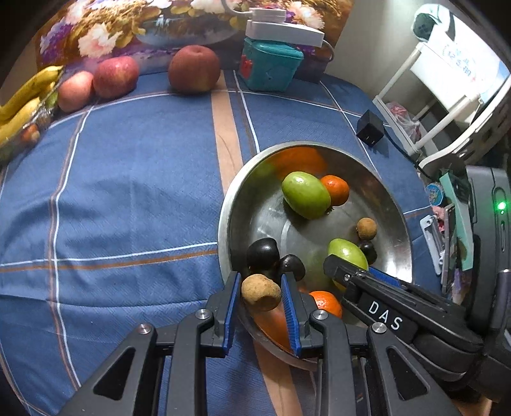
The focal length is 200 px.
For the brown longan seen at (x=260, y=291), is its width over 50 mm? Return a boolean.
false

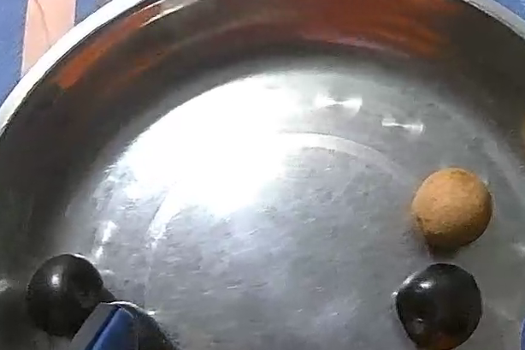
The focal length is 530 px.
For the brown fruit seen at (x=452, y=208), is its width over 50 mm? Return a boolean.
false

